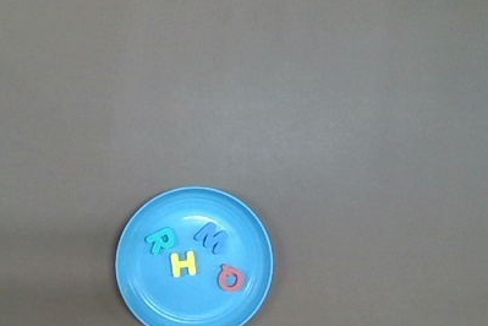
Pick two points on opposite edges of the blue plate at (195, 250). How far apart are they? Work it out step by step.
Physical span: about 19.7 cm
Edges: (116, 264), (272, 264)
Span in pixels = 272 - 116 = 156 px
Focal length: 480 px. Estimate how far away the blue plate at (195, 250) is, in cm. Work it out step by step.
Distance = focal length * physical span / span in pixels = 480 * 19.7 / 156 = 60.6 cm
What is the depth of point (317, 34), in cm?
60.3
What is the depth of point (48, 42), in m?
0.591
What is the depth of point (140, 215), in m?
0.592
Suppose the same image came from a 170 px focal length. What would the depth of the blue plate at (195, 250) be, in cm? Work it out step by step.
Distance = focal length * physical span / span in pixels = 170 * 19.7 / 156 = 21.5 cm
